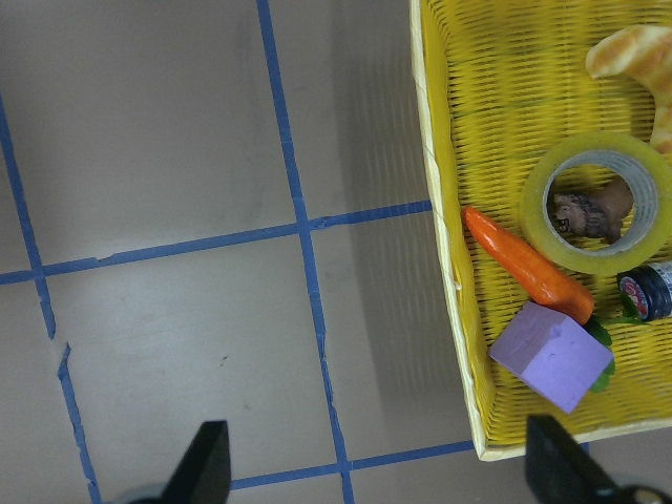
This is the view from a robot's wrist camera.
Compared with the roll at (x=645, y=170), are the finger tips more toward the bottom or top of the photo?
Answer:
bottom
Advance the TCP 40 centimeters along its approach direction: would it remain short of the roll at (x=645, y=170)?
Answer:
no
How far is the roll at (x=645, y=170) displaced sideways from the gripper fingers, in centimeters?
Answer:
right: 21.7 centimeters
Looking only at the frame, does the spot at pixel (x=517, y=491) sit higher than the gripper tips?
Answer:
no
